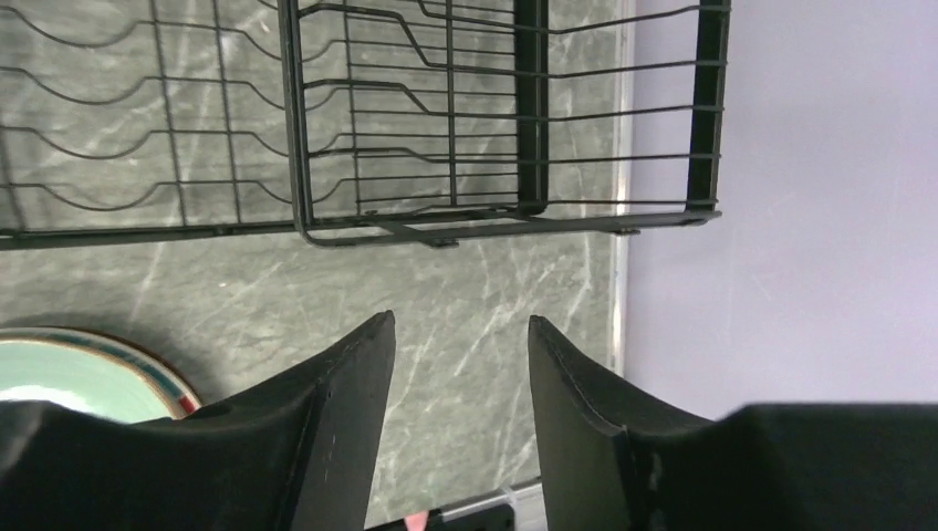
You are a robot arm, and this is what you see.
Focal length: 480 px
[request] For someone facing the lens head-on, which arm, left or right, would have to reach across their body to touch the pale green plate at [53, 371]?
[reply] Left
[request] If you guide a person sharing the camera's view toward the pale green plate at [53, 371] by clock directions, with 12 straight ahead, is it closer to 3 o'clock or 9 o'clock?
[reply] 9 o'clock
